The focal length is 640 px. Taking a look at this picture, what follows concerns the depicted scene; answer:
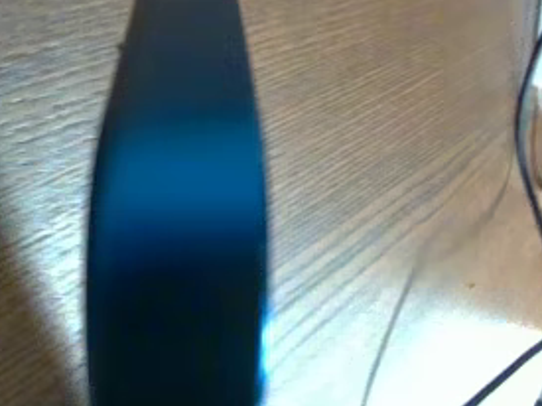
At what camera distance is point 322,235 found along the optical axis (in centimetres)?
22.2

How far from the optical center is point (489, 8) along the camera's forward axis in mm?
322

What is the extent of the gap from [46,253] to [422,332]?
0.248m

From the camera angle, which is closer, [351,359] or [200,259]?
[200,259]

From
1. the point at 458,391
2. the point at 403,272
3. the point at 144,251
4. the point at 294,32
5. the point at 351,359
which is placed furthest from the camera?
the point at 458,391

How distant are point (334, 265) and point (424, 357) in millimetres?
139

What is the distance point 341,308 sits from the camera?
0.814 feet

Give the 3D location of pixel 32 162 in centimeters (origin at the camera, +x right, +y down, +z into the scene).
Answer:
(-4.6, -0.8, 11.8)

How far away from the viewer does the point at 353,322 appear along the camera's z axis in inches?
10.22

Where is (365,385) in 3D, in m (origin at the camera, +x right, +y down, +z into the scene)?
(0.040, 0.079, 0.284)

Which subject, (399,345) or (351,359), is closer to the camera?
(351,359)

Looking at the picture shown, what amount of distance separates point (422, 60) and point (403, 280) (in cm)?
9.8

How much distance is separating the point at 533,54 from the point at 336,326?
24.7cm

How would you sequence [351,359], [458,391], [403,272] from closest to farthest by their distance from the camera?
[351,359] → [403,272] → [458,391]

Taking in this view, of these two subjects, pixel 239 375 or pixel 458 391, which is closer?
pixel 239 375

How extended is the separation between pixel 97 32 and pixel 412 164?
181mm

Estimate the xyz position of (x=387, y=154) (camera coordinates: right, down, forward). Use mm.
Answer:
(44, -19, 255)

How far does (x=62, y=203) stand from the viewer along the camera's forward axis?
0.126 m

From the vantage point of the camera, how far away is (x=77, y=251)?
0.131m

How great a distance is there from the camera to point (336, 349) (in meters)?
0.250

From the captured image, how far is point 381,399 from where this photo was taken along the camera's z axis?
0.304m

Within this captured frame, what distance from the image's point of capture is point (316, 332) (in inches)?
9.15
